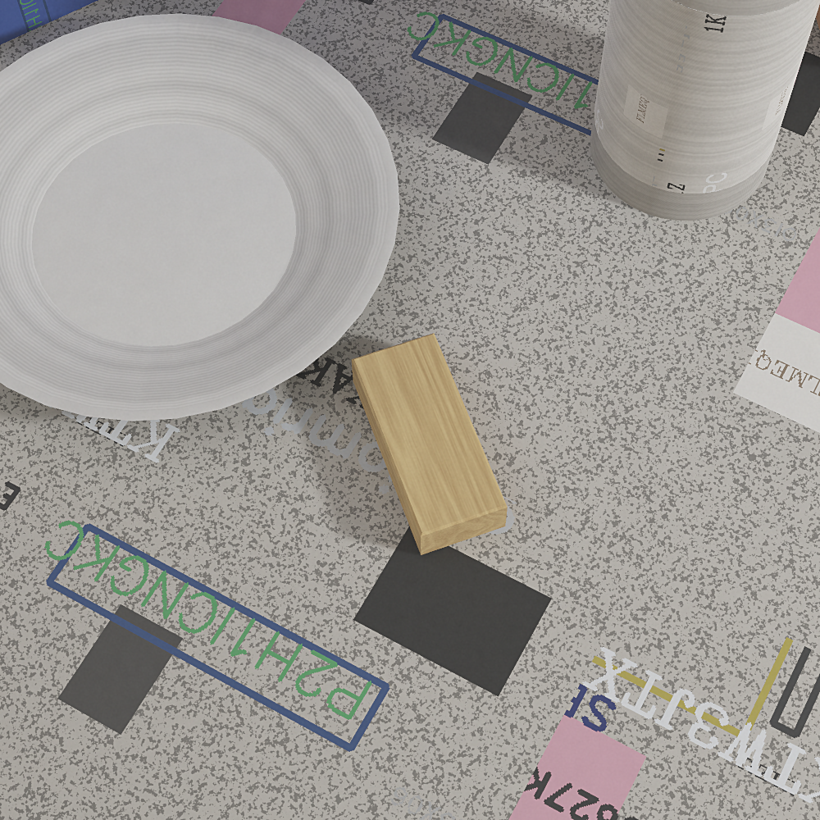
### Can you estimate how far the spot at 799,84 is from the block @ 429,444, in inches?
About 7 in, straight-line.

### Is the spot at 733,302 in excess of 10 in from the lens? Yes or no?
Yes.

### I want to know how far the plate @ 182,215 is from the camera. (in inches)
The plate @ 182,215 sits about 20 in away.

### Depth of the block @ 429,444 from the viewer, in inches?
It's 18 in away.

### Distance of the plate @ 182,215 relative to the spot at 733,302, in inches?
I get 7 in.

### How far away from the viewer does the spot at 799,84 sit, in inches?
I'd say 21 in.

